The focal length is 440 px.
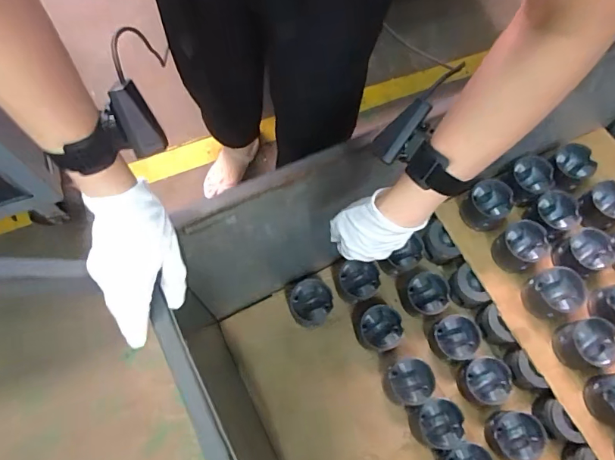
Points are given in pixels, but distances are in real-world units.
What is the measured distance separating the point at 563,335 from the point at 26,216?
1225 millimetres

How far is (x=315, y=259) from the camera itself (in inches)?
35.36

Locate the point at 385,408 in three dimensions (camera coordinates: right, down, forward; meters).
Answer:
(0.160, 0.366, 0.900)

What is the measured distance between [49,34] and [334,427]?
0.816m

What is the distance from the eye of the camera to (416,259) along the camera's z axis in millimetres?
945

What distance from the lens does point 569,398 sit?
32.39 inches

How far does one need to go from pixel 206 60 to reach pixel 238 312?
1.667 feet

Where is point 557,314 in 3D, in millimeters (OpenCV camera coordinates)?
(480, 162, 846)

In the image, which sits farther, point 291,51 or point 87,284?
point 87,284

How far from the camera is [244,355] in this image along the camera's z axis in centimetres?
91.5

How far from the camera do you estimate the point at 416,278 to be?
928 mm

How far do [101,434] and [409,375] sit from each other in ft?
2.352

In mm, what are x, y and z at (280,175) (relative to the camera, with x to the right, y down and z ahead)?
(-33, -68, 548)

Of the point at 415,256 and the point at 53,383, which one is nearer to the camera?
the point at 415,256

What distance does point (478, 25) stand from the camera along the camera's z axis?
1513 millimetres

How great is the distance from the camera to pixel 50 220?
1.121 m

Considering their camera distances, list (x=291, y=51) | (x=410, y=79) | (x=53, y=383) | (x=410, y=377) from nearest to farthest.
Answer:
1. (x=291, y=51)
2. (x=410, y=377)
3. (x=53, y=383)
4. (x=410, y=79)

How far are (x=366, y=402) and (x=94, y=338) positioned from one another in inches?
26.75

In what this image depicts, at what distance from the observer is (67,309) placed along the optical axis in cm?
110.4

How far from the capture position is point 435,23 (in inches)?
61.19

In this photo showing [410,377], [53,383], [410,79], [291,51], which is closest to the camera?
[291,51]

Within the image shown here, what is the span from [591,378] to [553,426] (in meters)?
0.116

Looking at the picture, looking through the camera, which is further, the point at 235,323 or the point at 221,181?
the point at 221,181
